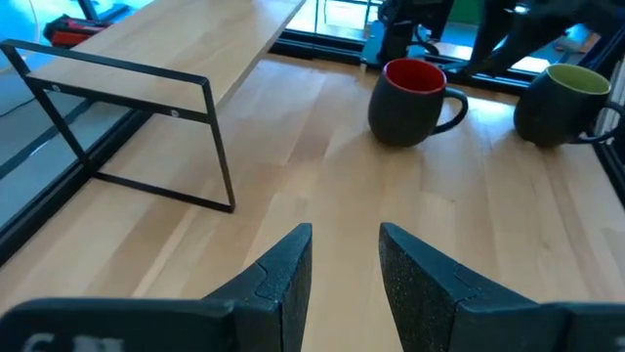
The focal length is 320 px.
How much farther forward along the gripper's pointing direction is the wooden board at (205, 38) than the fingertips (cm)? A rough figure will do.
~32 cm
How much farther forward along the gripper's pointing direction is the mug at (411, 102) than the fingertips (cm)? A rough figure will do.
~33 cm
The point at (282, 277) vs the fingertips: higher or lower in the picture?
Lower
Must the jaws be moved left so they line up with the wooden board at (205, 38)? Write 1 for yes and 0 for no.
1
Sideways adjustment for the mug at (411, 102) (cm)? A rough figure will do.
Right 12 cm
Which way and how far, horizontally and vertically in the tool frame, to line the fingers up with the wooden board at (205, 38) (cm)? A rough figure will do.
Left 14 cm, up 9 cm
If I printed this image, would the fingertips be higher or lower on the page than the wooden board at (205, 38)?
Lower
